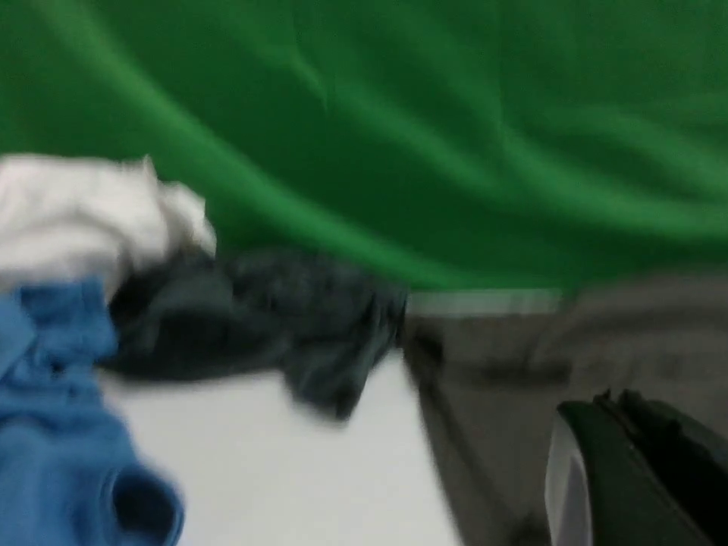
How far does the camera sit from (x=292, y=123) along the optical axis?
24.51 inches

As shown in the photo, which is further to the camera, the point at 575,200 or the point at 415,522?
the point at 575,200

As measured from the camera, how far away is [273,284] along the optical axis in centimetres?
58.0

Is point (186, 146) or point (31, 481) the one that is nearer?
point (31, 481)

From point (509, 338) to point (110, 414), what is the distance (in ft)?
1.10

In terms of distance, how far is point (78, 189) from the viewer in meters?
0.54

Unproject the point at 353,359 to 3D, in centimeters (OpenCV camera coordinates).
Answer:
(-0.9, 6.8, 53.4)

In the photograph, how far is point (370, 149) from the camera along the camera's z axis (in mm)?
637

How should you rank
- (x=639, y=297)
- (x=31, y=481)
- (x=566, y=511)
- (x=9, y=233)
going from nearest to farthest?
(x=566, y=511) → (x=31, y=481) → (x=9, y=233) → (x=639, y=297)

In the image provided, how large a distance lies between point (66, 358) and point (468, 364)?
11.86 inches

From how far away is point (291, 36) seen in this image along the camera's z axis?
0.59 metres

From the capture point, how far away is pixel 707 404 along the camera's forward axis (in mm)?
528

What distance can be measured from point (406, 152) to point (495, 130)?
85 mm

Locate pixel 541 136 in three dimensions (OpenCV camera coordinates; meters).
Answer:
(0.168, -0.129, 0.652)

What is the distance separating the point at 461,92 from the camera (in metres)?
0.62

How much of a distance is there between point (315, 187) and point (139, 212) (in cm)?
16.9

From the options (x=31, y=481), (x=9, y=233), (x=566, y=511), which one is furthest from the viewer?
(x=9, y=233)

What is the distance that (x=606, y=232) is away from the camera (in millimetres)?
693

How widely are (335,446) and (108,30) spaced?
0.40 meters

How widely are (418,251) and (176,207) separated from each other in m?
0.24

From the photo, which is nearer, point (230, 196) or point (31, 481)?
point (31, 481)

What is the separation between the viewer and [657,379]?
0.56m

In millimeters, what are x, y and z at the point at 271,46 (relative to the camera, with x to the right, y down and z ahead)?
(-80, -196, 595)
